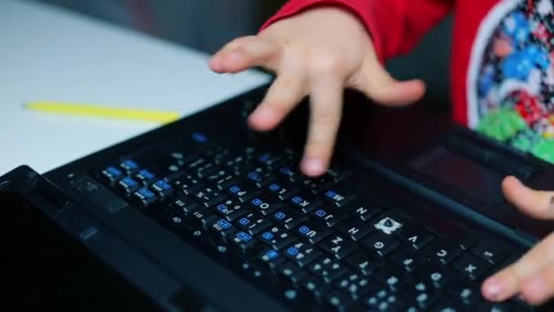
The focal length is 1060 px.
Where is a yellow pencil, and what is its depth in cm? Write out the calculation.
Pixel: (103, 112)
Edges: (25, 105), (178, 118)
Size in the image = √((178 − 25)² + (118 − 105)²) = 154 px
Real size ≈ 11.5 cm
Depth = focal length × real size ÷ size in the image = 1060 × 11.5 ÷ 154 = 79.2 cm
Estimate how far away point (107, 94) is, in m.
0.83
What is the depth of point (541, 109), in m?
0.80
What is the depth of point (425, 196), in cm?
63.5
